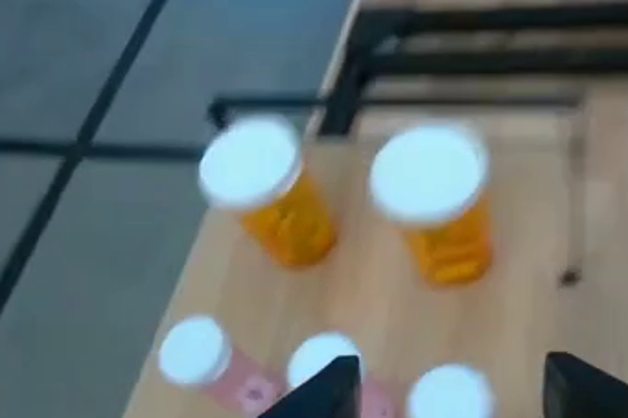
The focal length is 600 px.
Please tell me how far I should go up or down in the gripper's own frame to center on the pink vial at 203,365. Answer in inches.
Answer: down by 2in
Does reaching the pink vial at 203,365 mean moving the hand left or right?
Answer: left
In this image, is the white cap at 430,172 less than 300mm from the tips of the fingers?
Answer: yep
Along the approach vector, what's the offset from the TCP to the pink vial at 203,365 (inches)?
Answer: 4in
